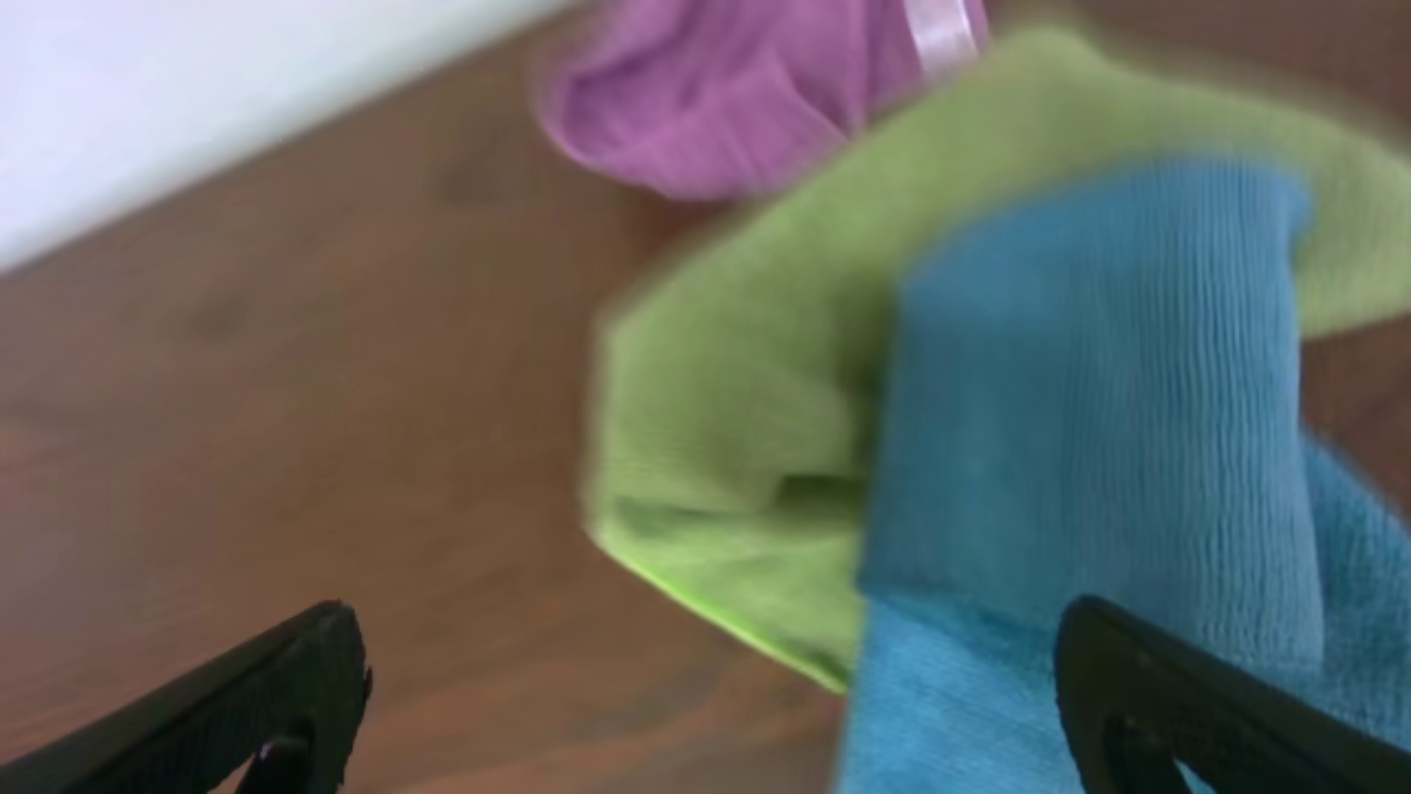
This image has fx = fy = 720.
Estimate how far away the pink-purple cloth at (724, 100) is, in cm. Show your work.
True span ≈ 13.0 cm
Edges: (543, 100), (898, 100)
Span in pixels = 898 - 543 = 355 px
Distance from the camera = focal length · true span / span in pixels = 720 · 13.0 / 355 = 26.4 cm
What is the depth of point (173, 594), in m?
0.284
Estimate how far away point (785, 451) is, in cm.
20.0
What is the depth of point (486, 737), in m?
0.230
